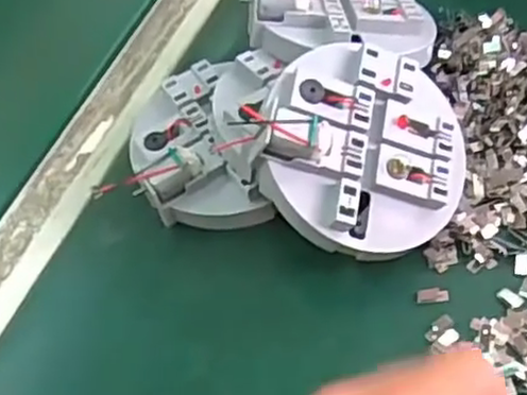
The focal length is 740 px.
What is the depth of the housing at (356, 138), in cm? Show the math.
Edges: (360, 43), (360, 260)
Actual size: about 10.0 cm
Size in pixels = 260 - 43 = 217 px
Depth = focal length * actual size / size in pixels = 740 * 10.0 / 217 = 34.1 cm
